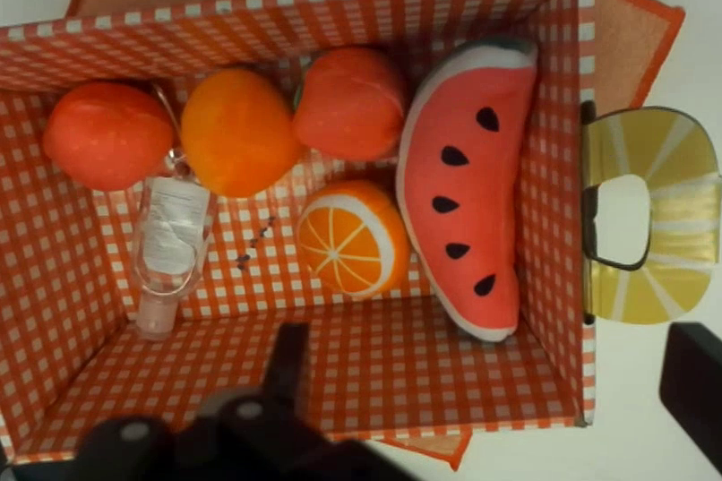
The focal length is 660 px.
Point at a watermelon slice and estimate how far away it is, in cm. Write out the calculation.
Position in the image: (463, 201)
Edges: (451, 317), (474, 42)
Apparent span = √((474 − 451)² + (317 − 42)²) = 276 px
True span ≈ 11.6 cm
Distance = focal length × true span ÷ apparent span = 660 × 11.6 ÷ 276 = 27.7 cm
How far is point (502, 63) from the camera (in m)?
0.24
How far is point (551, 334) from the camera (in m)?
0.28
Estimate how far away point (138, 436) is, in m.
0.11
